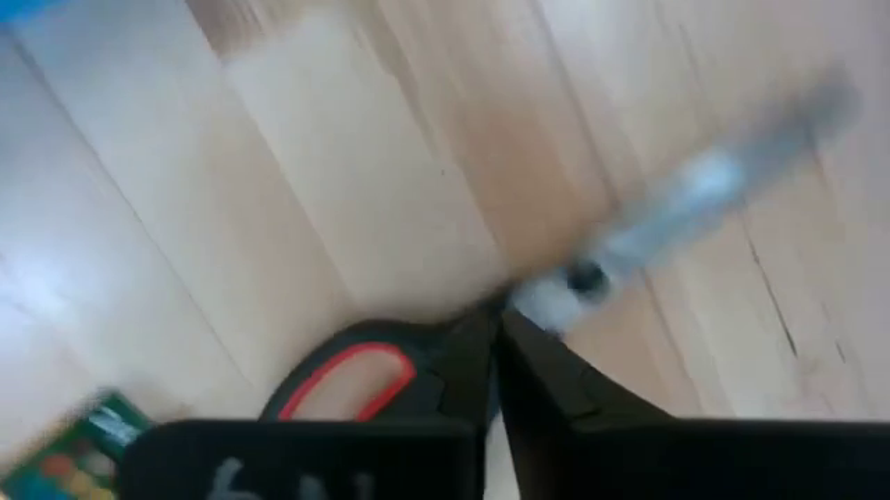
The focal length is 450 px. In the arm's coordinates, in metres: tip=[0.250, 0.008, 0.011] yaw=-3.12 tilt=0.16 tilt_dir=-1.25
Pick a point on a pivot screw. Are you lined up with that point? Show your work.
Pivot screw: at (584, 279)
Spot straight below the gripper: (489, 296)
Error right in the picture ≈ 0.028 m
Error up in the picture ≈ 0.005 m
Picture right, in the arm's axes = (cos(yaw), sin(yaw)) = (cos(-3.12), sin(-3.12)) = (-1.000, -0.022)
Picture up, in the arm's axes = (-sin(yaw), cos(yaw)) = (0.022, -1.000)
Move = error right × picture right + error up × picture up = 0.028 × (-1.000, -0.022) + 0.005 × (0.022, -1.000) = (-0.028, -0.006) m
Goal = tip + move = (0.250, 0.008) + (-0.028, -0.006) = (0.222, 0.002) m
Length of the move = √((-0.028)² + (-0.006)²) = 0.029 m
Lined up (within 0.02 m)? 0.029 ≥ 0.02, so no
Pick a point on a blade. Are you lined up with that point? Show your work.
Blade: at (723, 182)
Spot straight below the gripper: (489, 296)
Error right in the picture ≈ 0.065 m
Error up in the picture ≈ 0.034 m
Picture right, in the arm's axes = (cos(yaw), sin(yaw)) = (cos(-3.12), sin(-3.12)) = (-1.000, -0.022)
Picture up, in the arm's axes = (-sin(yaw), cos(yaw)) = (0.022, -1.000)
Move = error right × picture right + error up × picture up = 0.065 × (-1.000, -0.022) + 0.034 × (0.022, -1.000) = (-0.064, -0.035) m
Goal = tip + move = (0.250, 0.008) + (-0.064, -0.035) = (0.186, -0.027) m
Length of the move = √((-0.064)² + (-0.035)²) = 0.073 m
Lined up (within 0.02 m)? 0.073 ≥ 0.02, so no
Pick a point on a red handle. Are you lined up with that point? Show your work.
Red handle: at (341, 382)
Spot straight below the gripper: (489, 296)
Error right in the picture ≈ -0.046 m
Error up in the picture ≈ -0.029 m
Picture right, in the arm's axes = (cos(yaw), sin(yaw)) = (cos(-3.12), sin(-3.12)) = (-1.000, -0.022)
Picture up, in the arm's axes = (-sin(yaw), cos(yaw)) = (0.022, -1.000)
Move = error right × picture right + error up × picture up = -0.046 × (-1.000, -0.022) + (-0.029) × (0.022, -1.000) = (0.045, 0.030) m
Goal = tip + move = (0.250, 0.008) + (0.045, 0.030) = (0.295, 0.038) m
Length of the move = √(0.045² + 0.030²) = 0.054 m
Lined up (within 0.02 m)? 0.054 ≥ 0.02, so no
